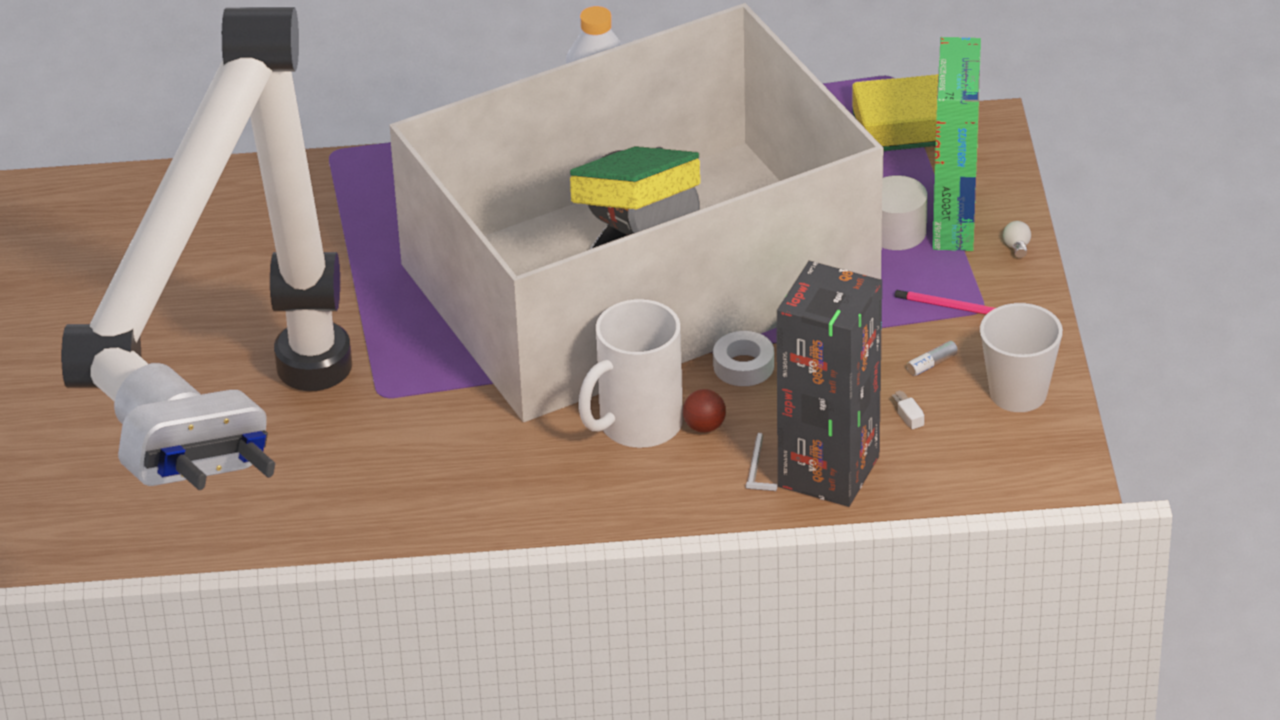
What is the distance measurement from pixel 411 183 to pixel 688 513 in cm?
42.6

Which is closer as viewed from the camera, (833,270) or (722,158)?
(833,270)

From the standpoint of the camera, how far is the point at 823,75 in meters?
5.074

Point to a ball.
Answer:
[704,410]

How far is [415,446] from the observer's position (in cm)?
363.4

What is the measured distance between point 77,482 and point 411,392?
0.319m

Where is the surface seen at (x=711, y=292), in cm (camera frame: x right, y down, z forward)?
(6.6, -6.2, 367.1)

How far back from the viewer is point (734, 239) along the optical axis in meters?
3.645

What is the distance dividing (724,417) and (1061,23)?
1.662 m

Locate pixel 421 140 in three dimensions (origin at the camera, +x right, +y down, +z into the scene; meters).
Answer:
(-0.205, -0.206, 3.739)

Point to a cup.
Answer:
(1020,354)

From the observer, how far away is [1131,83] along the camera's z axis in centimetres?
504.4

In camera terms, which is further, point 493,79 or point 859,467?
point 493,79

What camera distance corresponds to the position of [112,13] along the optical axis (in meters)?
5.217

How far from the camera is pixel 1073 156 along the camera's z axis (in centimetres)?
493.6

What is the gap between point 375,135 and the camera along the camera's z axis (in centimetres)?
500.7

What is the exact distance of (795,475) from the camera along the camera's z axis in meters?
3.560

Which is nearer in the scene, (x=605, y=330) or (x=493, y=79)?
(x=605, y=330)

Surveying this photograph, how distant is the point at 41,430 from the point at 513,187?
51.5cm
